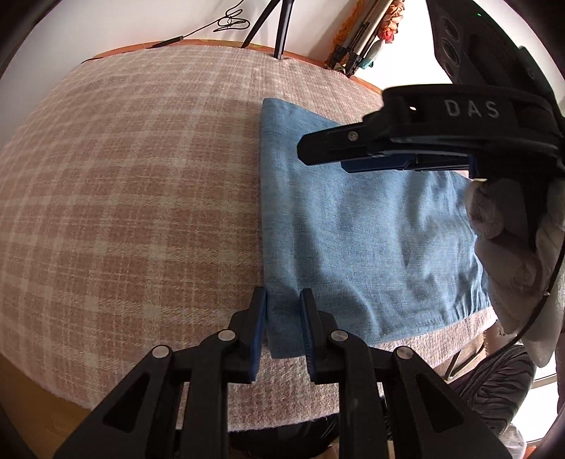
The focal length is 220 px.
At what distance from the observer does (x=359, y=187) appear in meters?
0.195

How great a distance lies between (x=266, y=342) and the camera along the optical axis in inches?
4.68

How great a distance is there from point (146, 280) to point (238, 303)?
0.061m

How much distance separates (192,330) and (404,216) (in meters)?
0.221

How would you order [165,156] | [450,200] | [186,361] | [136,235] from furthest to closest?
[450,200], [165,156], [136,235], [186,361]

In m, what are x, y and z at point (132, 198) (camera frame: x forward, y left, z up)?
(0.131, 0.111, 0.029)

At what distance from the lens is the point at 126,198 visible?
5.11 inches

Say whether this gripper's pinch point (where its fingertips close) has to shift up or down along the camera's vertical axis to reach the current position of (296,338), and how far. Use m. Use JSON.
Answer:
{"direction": "down", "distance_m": 0.024}

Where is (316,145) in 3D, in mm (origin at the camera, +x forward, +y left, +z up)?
(110, -19, 51)

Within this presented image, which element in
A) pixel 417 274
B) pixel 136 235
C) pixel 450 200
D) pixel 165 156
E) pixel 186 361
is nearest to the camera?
pixel 186 361

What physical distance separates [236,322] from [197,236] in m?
0.073

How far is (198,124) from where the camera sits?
179 millimetres

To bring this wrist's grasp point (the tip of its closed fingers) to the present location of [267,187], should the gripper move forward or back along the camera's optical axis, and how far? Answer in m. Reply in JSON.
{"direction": "forward", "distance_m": 0.024}

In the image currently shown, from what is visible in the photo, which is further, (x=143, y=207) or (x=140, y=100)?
(x=140, y=100)

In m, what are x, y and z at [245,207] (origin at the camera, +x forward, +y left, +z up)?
(0.159, 0.027, 0.023)

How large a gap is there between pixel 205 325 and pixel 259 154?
0.148 m

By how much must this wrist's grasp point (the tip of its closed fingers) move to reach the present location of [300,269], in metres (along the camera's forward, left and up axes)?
(0.008, -0.012, 0.015)

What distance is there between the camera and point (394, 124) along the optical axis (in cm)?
6.2

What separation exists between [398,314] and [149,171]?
0.766 ft

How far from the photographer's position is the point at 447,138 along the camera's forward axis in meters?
0.053

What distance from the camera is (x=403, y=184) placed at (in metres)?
0.225

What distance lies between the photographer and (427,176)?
0.243 metres

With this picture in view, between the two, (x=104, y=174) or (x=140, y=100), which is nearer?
(x=104, y=174)

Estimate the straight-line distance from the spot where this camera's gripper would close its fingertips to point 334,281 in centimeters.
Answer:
3.8

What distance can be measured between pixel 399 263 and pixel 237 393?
0.557 feet

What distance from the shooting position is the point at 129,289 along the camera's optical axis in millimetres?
109
